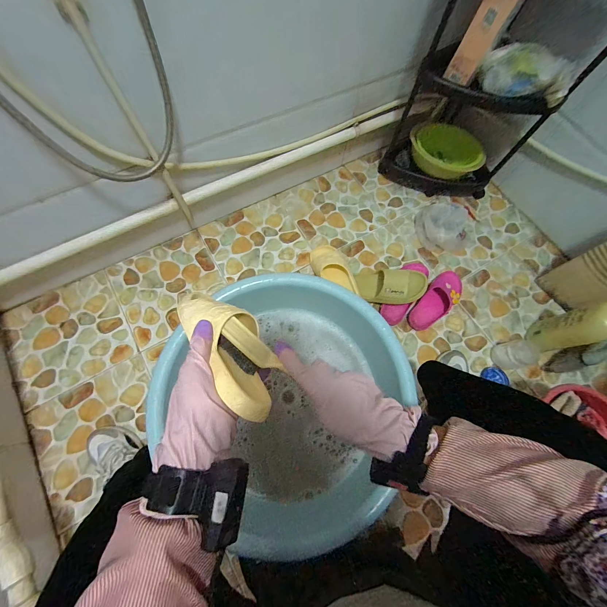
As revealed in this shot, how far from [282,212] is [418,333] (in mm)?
599

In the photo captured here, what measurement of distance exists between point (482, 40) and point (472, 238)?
1.729 ft

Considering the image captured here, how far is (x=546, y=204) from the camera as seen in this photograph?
0.880 metres

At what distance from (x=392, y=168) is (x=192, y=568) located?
1.101 m

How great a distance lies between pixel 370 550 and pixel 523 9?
3.772ft

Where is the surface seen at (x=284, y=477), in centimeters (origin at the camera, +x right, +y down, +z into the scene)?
(-3.5, 31.7, 50.0)

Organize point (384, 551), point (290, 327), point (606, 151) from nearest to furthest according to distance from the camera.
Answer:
point (384, 551) → point (290, 327) → point (606, 151)

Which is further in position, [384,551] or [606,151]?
[606,151]

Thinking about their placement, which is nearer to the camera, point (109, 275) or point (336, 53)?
point (336, 53)

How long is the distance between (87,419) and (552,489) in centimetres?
92.0

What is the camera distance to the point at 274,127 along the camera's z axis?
795 millimetres

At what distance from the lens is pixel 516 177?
3.015 feet

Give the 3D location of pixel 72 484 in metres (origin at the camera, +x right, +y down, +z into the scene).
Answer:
(-0.559, 0.438, 0.663)

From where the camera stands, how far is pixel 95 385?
2.438 ft

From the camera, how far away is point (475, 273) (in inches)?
35.13

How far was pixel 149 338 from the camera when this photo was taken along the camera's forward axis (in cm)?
79.3

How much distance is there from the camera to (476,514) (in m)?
0.275

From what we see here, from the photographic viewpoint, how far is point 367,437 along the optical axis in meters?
0.321

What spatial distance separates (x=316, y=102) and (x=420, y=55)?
11.14 inches

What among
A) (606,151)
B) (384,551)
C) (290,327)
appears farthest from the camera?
(606,151)

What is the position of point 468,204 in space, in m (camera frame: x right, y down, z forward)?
(0.584, -0.353, 0.973)

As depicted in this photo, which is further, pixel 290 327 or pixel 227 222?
pixel 227 222

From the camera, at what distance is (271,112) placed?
0.767m
